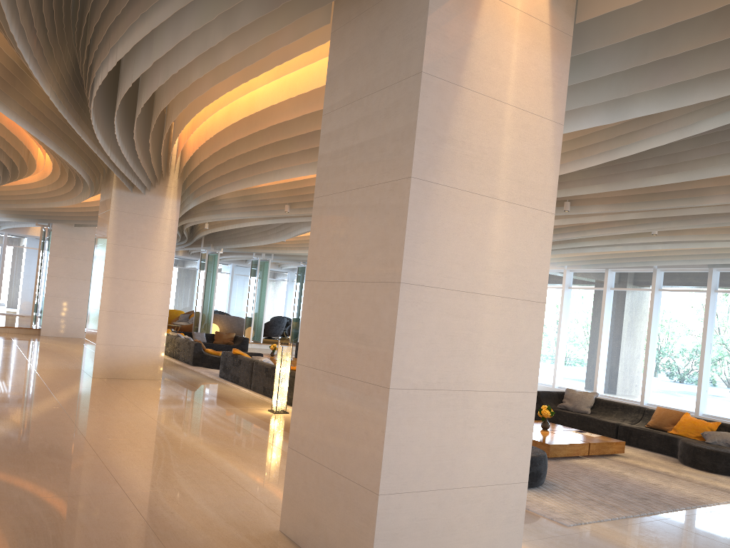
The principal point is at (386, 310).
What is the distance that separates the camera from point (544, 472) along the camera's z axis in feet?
22.3

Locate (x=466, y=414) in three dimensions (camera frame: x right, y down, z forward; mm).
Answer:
(510, 668, 4047)

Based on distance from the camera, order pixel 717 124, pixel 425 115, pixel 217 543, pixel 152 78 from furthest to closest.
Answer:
pixel 152 78 → pixel 717 124 → pixel 217 543 → pixel 425 115

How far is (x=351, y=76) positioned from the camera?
4.43 m

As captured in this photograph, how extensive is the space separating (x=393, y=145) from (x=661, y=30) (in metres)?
2.19

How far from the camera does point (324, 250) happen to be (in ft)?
14.9

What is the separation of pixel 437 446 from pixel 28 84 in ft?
21.1

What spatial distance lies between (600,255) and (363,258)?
1304 centimetres

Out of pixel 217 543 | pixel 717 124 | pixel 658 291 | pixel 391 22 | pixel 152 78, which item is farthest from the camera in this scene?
pixel 658 291

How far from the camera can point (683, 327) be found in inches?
582

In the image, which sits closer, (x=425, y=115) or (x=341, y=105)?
(x=425, y=115)

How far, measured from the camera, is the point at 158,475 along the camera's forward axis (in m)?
5.83

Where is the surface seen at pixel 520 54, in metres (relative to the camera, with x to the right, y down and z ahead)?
(0.88, -1.68, 4.16)

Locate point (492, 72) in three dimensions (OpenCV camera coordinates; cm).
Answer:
(68, -152, 403)

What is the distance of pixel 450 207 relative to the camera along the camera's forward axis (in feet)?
12.8

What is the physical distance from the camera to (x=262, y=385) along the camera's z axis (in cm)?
1160

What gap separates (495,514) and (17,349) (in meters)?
14.6

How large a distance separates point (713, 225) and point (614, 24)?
5.97 meters

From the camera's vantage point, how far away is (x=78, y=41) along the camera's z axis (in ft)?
20.4

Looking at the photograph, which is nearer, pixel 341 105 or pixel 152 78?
pixel 341 105

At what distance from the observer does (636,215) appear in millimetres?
9408

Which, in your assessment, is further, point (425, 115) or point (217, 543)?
point (217, 543)

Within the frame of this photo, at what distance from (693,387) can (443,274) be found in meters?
12.6
